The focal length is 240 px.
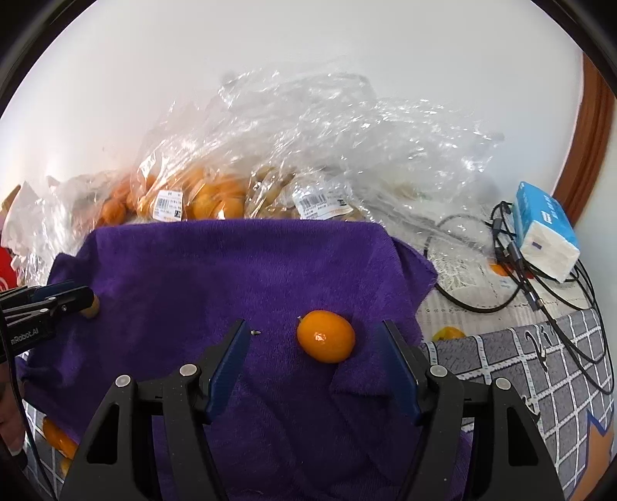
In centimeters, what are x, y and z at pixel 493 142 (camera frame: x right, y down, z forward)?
(18.2, -12.1, 16.6)

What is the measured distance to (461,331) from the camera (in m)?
0.158

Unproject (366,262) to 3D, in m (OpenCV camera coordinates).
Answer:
(0.041, 0.000, 0.179)

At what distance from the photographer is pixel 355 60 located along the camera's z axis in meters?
0.202

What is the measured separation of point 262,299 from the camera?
0.177 m

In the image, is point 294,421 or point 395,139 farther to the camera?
point 395,139

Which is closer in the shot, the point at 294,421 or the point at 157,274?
the point at 294,421

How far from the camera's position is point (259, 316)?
167 millimetres

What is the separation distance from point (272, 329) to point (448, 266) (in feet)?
0.555

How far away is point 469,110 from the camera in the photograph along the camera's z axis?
21.9cm

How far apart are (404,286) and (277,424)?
12.0cm

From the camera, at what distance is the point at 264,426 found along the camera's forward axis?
11.4 centimetres

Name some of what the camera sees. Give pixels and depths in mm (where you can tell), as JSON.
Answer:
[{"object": "glossy orange kumquat", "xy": [326, 336], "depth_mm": 131}, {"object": "blue tissue pack", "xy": [544, 227]}, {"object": "purple towel", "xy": [231, 270], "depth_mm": 195}, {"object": "grey checked mat", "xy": [540, 366]}]

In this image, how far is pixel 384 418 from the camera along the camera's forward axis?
0.112 metres

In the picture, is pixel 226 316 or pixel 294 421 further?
pixel 226 316

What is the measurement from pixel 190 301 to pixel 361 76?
30.2 cm

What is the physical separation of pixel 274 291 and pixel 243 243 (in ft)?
0.166

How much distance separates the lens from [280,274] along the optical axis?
191 mm
